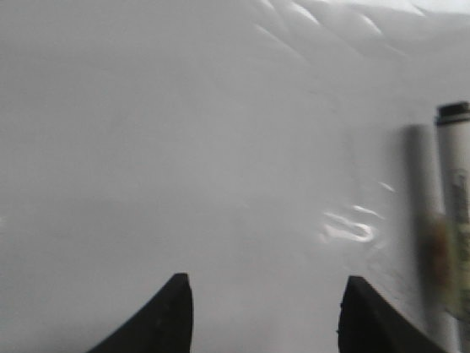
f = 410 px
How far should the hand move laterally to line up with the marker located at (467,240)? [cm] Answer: 8.5 to the right
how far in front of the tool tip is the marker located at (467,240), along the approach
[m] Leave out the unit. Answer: 0.060
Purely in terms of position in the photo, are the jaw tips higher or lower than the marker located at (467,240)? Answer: lower
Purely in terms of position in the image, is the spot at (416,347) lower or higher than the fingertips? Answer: lower
